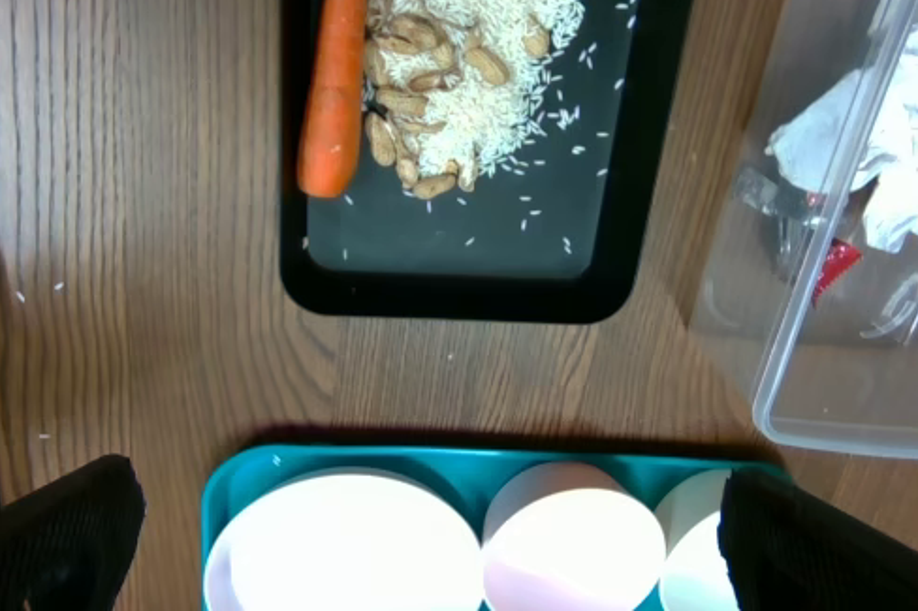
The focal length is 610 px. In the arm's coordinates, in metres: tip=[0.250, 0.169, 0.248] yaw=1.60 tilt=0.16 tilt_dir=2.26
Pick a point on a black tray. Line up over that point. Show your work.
Black tray: pixel (407, 273)
Where the gripper would land: (375, 172)
Gap right in the picture ≈ 0.017 m
Gap up in the picture ≈ -0.060 m
Picture right, in the arm's axes = (cos(yaw), sin(yaw)) = (cos(1.60), sin(1.60)) = (-0.029, 1.000)
Picture up, in the arm's axes = (-sin(yaw), cos(yaw)) = (-1.000, -0.029)
Move = gap right × picture right + gap up × picture up = 0.017 × (-0.029, 1.000) + (-0.060) × (-1.000, -0.029) = (0.060, 0.019) m
Target = tip + move = (0.250, 0.169) + (0.060, 0.019) = (0.310, 0.188) m
Length of the move = √(0.060² + 0.019²) = 0.063 m
Lined up before moving (within 0.02 m)? 0.063 ≥ 0.02, so no
